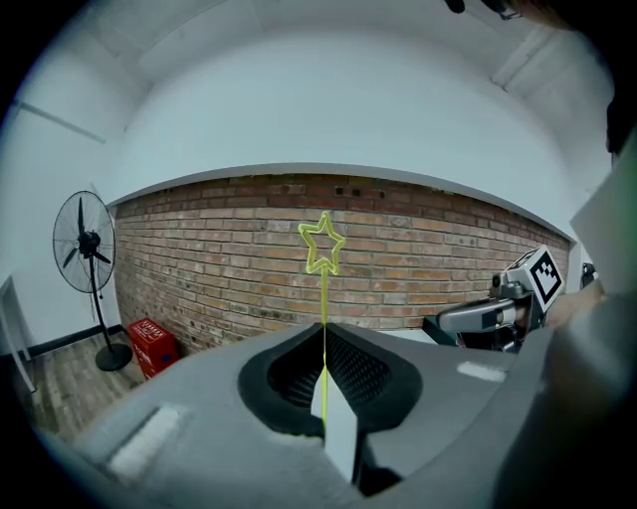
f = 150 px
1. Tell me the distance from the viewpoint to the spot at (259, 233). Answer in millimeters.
659
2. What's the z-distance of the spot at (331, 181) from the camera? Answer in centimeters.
63.4
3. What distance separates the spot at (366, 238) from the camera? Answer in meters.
0.629
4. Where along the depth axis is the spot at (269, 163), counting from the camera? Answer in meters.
0.509
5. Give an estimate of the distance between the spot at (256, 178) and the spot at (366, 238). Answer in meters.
0.593
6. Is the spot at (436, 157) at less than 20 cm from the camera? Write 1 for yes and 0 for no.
0
